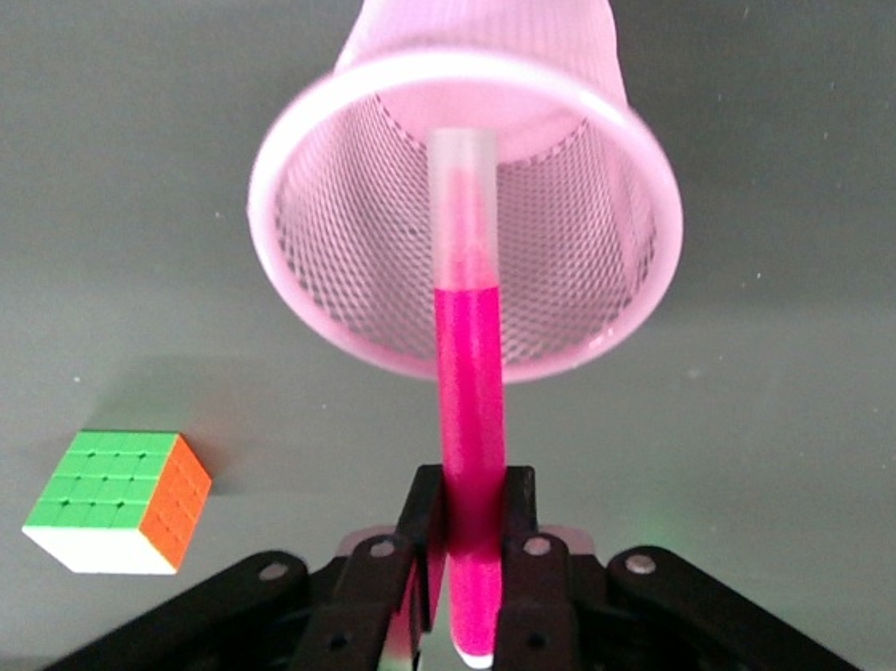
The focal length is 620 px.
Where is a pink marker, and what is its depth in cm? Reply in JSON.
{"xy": [471, 432], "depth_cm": 14.0}
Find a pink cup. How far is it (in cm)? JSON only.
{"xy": [479, 0], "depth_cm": 12.2}
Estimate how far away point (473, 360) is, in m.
0.14
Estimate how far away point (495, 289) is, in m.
0.14
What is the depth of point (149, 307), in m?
0.29
